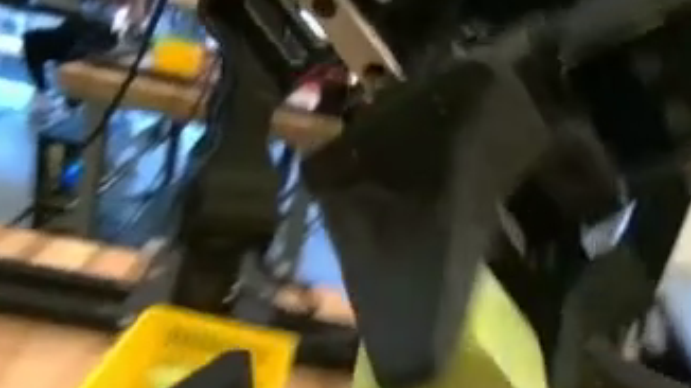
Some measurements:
If this photo were printed mirror-reversed across a two-page spread, which page would the yellow bin at (174, 340) be on, right or left?
right
On a centred gripper, which side is a bumper pad against the yellow bin at (174, 340) least needed, left or right?
right
